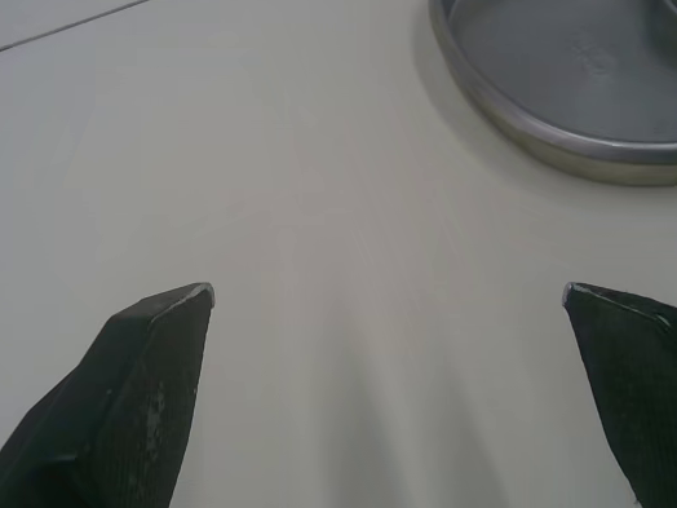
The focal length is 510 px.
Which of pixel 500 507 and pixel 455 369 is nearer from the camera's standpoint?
pixel 500 507

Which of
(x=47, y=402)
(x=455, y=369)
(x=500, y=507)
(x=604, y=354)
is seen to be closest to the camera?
(x=47, y=402)

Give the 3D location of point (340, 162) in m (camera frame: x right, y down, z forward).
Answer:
(0.001, -0.037, 0.208)

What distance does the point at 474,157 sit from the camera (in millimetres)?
195

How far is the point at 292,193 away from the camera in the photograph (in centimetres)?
20.5

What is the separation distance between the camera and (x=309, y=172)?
208mm

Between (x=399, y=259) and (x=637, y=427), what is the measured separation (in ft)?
0.354

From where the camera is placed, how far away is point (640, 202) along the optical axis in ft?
0.558

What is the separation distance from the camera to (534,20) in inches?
8.95

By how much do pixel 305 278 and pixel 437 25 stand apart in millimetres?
116

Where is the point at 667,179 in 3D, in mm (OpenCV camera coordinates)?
(109, -25, 166)

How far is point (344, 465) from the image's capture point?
0.147 metres

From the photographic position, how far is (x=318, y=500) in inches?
5.64

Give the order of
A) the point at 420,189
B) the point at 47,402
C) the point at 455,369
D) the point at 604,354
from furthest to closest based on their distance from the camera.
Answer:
1. the point at 420,189
2. the point at 455,369
3. the point at 604,354
4. the point at 47,402

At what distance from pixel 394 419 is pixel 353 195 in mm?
85

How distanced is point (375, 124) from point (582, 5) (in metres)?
0.110

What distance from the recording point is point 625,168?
161 millimetres

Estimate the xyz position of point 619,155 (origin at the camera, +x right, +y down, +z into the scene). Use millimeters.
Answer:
(88, -31, 157)

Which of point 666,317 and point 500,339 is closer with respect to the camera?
point 666,317

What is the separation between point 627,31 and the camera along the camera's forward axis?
21.1 cm

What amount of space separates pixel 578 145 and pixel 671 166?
2.9 cm

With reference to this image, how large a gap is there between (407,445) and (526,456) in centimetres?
3.2

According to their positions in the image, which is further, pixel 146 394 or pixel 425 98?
pixel 425 98
